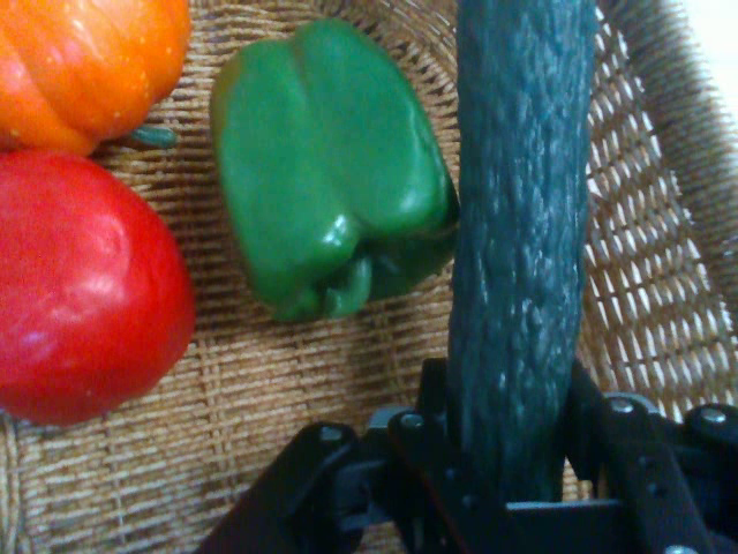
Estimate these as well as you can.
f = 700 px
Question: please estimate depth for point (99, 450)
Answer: 8.6 inches

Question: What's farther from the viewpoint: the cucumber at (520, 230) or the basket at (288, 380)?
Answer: the basket

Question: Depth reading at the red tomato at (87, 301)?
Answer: 7.0 inches

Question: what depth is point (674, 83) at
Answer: 8.1 inches

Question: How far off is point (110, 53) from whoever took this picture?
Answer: 8.0 inches

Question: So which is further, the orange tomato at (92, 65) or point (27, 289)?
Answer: the orange tomato at (92, 65)

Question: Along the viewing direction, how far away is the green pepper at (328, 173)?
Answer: 7.6 inches

